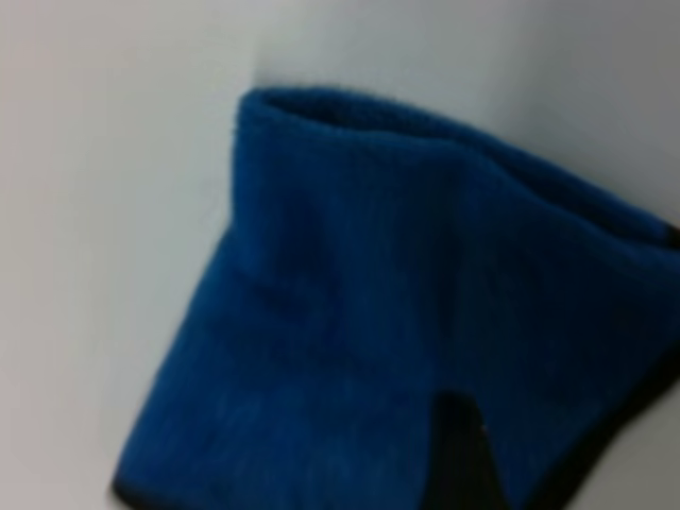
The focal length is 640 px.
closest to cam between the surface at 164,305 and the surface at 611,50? the surface at 611,50
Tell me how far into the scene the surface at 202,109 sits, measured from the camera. Around 15.3 centimeters.
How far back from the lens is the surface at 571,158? That's 15.2 centimeters.
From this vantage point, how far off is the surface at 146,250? About 16.5 centimeters from the camera.
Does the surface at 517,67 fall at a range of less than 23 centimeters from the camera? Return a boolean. True
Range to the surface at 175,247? The surface at 175,247 sits about 16.4 centimeters away.
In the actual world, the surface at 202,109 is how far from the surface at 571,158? That's roughly 8.7 centimeters.
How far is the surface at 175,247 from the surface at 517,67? About 9.2 centimeters.
